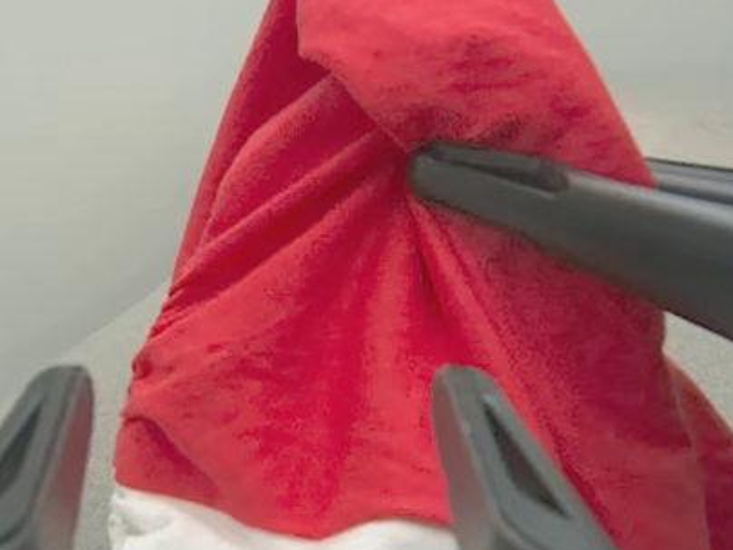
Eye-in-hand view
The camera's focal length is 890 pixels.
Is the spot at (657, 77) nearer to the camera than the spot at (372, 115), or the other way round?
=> the spot at (372, 115)
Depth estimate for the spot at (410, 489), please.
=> 14.9 centimeters
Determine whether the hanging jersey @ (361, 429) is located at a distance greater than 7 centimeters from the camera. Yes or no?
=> yes
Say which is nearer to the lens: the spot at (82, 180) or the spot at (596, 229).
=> the spot at (596, 229)
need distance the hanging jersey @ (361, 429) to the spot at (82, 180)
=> 89.2 centimeters
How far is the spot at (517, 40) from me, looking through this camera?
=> 16.6 centimeters
